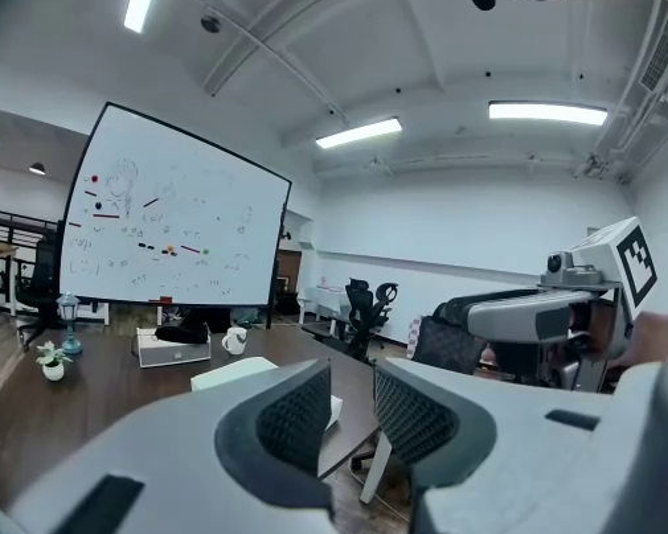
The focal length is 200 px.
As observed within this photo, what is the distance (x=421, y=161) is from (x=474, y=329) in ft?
11.458

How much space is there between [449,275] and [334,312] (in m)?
1.933

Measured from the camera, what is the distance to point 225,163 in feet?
3.258

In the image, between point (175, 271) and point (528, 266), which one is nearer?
point (175, 271)

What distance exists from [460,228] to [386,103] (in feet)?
6.796

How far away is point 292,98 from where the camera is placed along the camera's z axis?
7.919 feet

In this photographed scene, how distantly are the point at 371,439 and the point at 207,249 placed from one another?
1.116m

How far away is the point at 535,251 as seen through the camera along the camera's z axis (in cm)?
197.6

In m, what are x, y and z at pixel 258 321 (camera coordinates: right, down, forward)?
(-1.359, 0.985, 3.452)

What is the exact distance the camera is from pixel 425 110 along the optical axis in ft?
6.393

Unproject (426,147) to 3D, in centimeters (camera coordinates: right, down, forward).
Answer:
(144.1, -190.9, 267.1)

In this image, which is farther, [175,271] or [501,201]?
[501,201]

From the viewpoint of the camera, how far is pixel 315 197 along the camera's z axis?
4.311 m

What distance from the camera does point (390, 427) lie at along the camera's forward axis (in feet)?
0.266

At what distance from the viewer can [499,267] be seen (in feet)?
7.496

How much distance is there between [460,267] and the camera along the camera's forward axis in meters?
2.670

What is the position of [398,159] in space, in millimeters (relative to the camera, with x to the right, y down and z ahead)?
(1058, -1805, 2966)

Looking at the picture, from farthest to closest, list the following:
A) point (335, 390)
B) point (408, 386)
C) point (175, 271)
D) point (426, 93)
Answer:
point (426, 93), point (175, 271), point (335, 390), point (408, 386)

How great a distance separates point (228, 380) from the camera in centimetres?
46.4

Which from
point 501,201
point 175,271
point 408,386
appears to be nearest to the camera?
point 408,386

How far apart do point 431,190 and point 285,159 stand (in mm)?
2772

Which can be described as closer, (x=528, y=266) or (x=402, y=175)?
(x=528, y=266)

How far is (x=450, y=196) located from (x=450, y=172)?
16.93 inches
